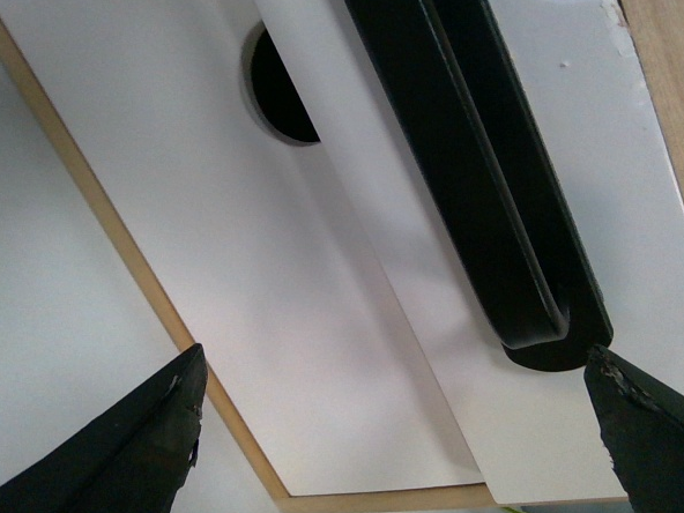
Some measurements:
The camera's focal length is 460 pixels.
For this image, determine the depth of the point at (x=133, y=264). Use inches. -> 7.8 inches
What's the spatial distance between the point at (x=347, y=355) and the black bar handle near (x=477, y=168)? Use inches. -> 3.7 inches
From this vantage point, how far off is the black bar handle near (x=477, y=168)? Use inches. -> 4.0 inches
